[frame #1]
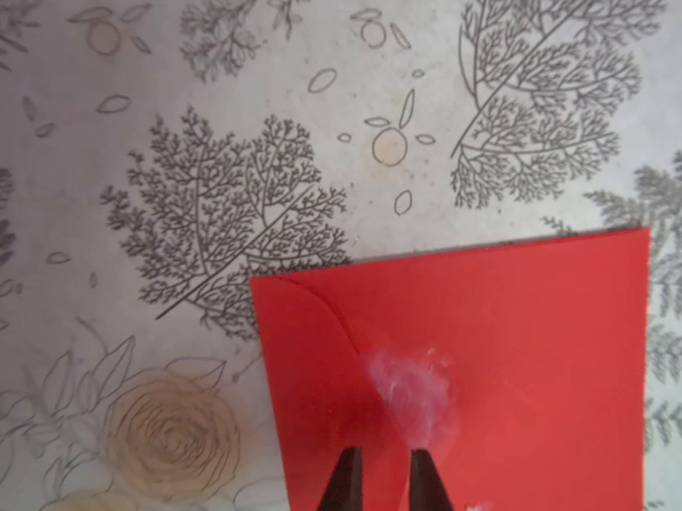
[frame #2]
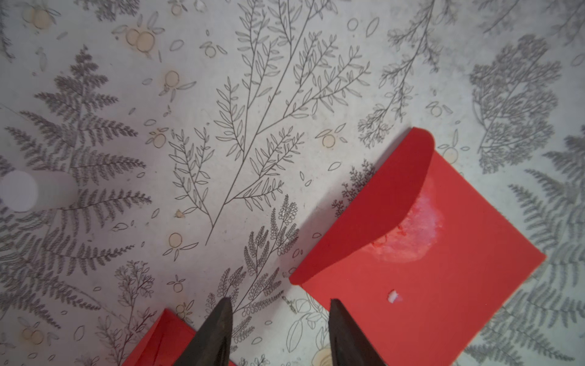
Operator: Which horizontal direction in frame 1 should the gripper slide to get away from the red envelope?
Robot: left
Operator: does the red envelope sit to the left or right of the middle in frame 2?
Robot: right
